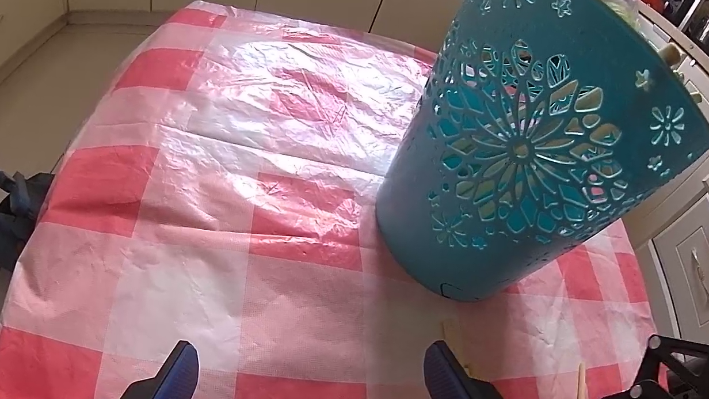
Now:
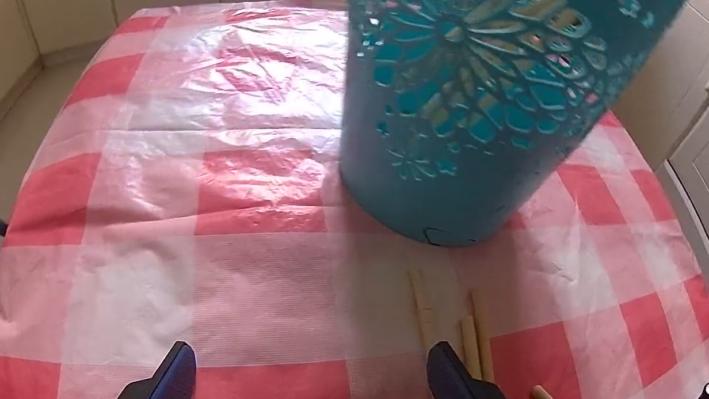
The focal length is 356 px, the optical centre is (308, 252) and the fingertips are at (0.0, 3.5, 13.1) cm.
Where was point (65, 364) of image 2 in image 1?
[108, 353]
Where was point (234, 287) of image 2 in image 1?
[280, 307]
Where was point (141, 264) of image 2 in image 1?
[194, 270]
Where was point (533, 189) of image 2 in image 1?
[536, 269]
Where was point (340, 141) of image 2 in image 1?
[381, 189]
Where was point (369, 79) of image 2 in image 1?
[435, 156]
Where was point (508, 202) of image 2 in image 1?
[515, 276]
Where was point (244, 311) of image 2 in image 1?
[287, 330]
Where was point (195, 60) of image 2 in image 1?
[253, 73]
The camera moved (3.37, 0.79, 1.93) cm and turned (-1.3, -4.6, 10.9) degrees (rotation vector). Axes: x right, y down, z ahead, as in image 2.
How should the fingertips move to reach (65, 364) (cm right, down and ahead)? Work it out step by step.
Match in image 1: (108, 353)
Lens distortion: too large to triangulate
Depth ≈ 11.2 cm
Right of the camera ≈ -9.7 cm
Down from the camera ≈ 4.4 cm
From the fingertips = (right, down, depth) - fingertips = (-9.7, 4.4, 11.2) - (0.0, 3.5, 13.1) = (-9.7, 0.9, -1.9) cm
If I closed now, would that point be between the fingertips? no
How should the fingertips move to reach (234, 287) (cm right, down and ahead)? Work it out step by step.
Match in image 1: (280, 307)
Lens distortion: small
Corrected for the turn = (280, 307) rotated by (1.3, 4.6, -10.9) degrees = (319, 300)
Disparity in x = 319 - 234 = 85 px
Pixels from centre = 319 - 308 = 11 px
Depth = (focal length * move right - pixels from centre * move ahead) / disparity = (356 * 3.37 - 11 * 1.93) / 85 = (1199.72 - 21.23) / 85 = 1178.49 / 85 = 13.9 cm
Right of the camera = (x - centre x) * depth / focal length = (234 - 308) * 13.9 / 356 = -2.9 cm
Down from the camera = (y - centre y) * depth / focal length = (287 - 252) * 13.9 / 356 = 1.4 cm
From the fingertips = (right, down, depth) - fingertips = (-2.9, 1.4, 13.9) - (0.0, 3.5, 13.1) = (-2.9, -2.1, 0.8) cm
If I closed now, would that point be between the fingertips? maybe
